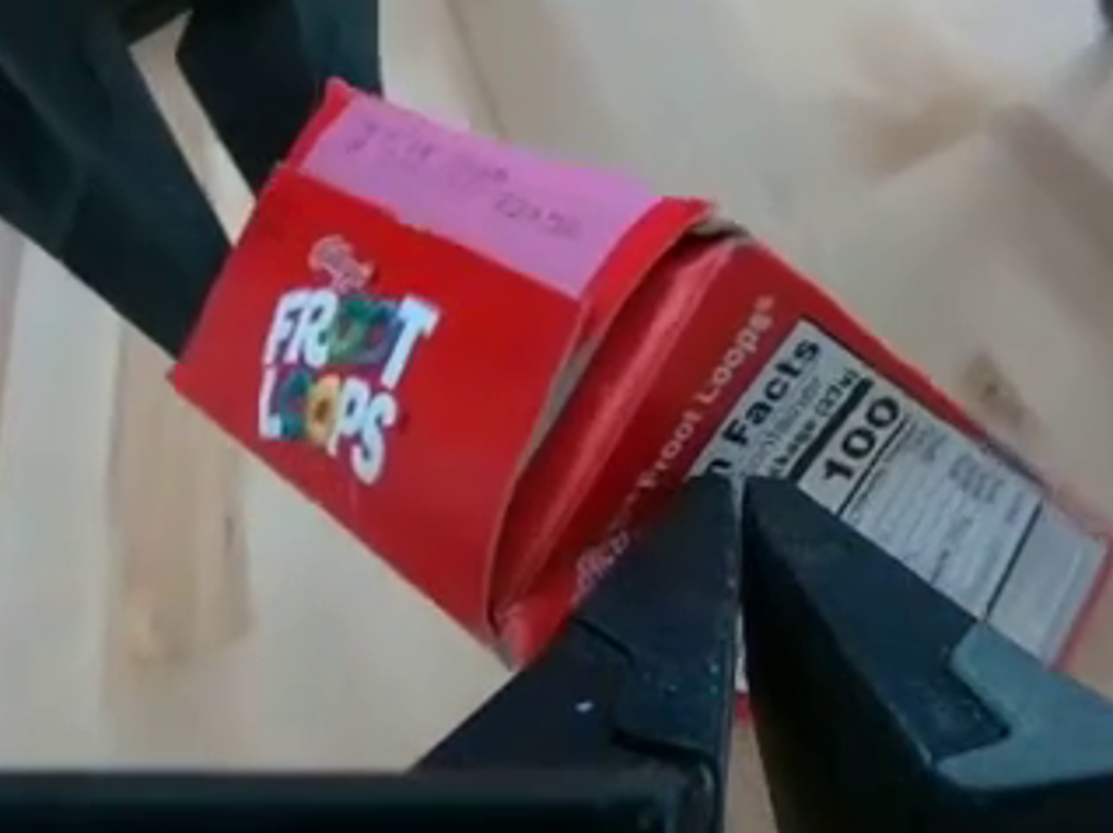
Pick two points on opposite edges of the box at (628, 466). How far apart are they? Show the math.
Physical span ~ 4.6 cm
Edge pixels: (501, 647), (776, 258)
Apparent span = sqrt((776 - 501)**2 + (647 - 258)**2) = 476 px
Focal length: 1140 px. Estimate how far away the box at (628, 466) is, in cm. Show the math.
Distance = focal length * physical span / apparent span = 1140 * 4.6 / 476 = 11.0 cm
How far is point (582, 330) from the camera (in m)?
0.106
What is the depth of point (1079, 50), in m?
0.274
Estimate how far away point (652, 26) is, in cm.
35.1
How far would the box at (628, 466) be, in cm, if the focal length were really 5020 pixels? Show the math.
Distance = focal length * physical span / apparent span = 5020 * 4.6 / 476 = 48.5 cm
